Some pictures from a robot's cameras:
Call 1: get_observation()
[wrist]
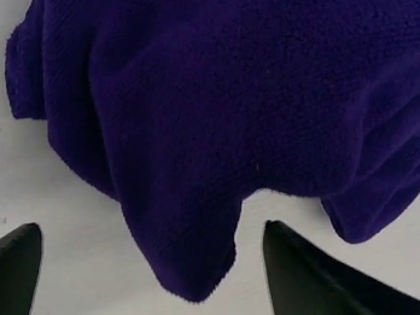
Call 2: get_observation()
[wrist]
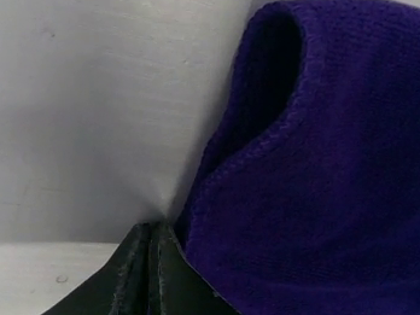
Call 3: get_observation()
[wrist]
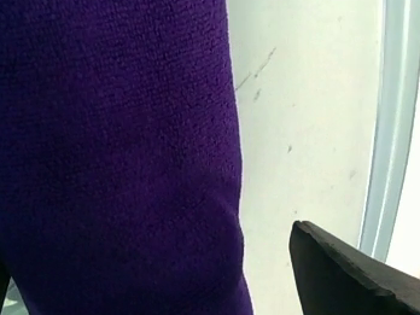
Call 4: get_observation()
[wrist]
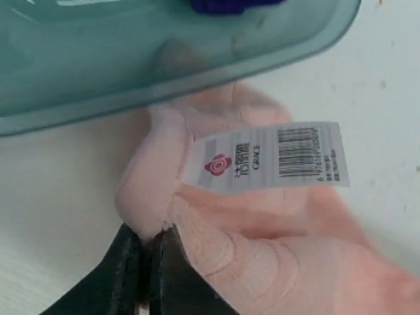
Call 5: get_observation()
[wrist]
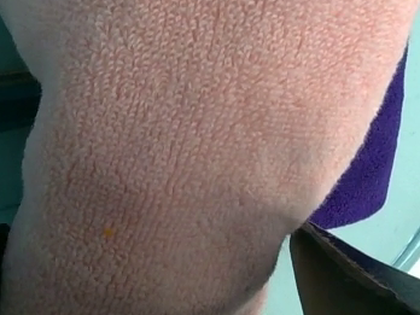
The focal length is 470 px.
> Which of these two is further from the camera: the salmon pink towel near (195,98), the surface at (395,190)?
the surface at (395,190)
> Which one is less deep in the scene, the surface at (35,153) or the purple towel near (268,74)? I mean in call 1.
the purple towel near (268,74)
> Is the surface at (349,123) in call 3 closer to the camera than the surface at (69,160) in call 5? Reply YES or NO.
NO
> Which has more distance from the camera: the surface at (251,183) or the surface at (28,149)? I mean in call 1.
the surface at (28,149)
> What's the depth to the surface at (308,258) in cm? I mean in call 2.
17.0 centimetres
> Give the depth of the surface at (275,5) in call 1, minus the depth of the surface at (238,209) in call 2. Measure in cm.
-2.8 centimetres
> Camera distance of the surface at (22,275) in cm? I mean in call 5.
11.5 centimetres
